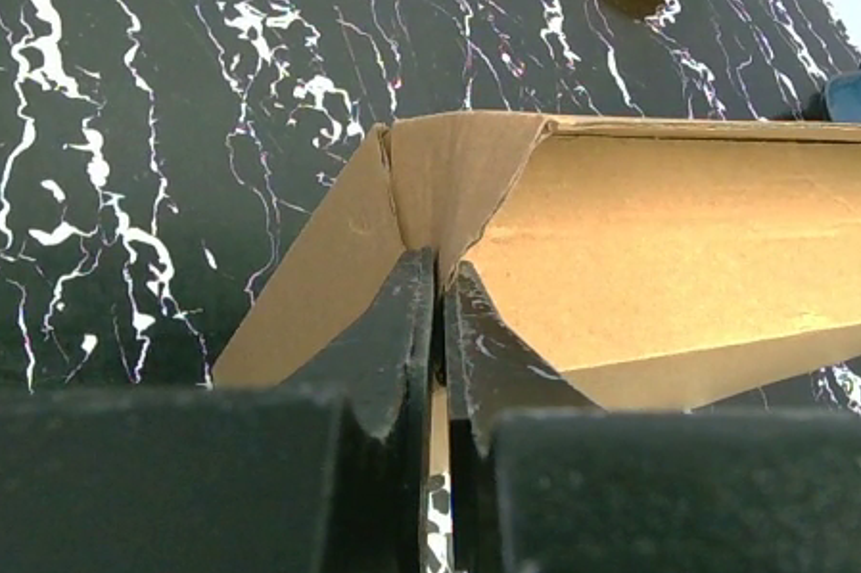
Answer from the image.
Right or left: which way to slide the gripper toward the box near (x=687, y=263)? It's right for the box.
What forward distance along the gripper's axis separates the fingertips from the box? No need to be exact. Approximately 25 mm.
